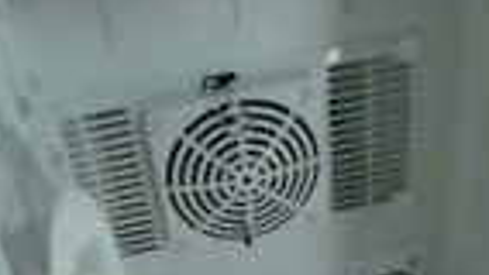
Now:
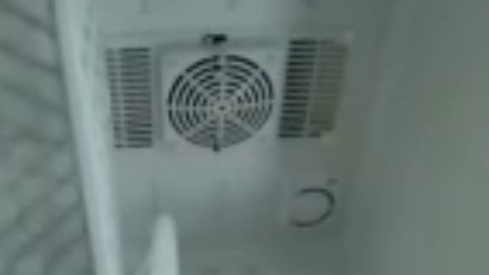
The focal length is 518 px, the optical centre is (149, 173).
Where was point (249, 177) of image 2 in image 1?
[300, 272]
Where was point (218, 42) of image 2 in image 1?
[225, 84]
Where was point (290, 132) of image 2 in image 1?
[349, 201]
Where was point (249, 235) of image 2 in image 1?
out of view
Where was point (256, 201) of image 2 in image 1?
out of view
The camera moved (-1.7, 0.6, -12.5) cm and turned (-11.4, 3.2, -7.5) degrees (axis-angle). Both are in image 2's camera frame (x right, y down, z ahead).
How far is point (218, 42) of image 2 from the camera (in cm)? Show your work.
Match in image 1: (225, 84)
Lens distortion: small
Corrected for the turn = (225, 84) rotated by (11.4, -3.2, 7.5) degrees = (217, -16)
Parallax in y = -16 - 42 = -58 px
Pixels from centre = -16 - 173 = -189 px
Depth = (focal length * move down - pixels from centre * move ahead) / parallax = (518 * 0.6 - (-189) * (-12.5)) / (-58) = (310.8 - 2362.5) / (-58) = -2051.7 / (-58) = 35.4 cm
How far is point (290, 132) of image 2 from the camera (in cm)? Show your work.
Match in image 1: (349, 201)
Lens distortion: too large to triangulate
Depth ~ 41.2 cm
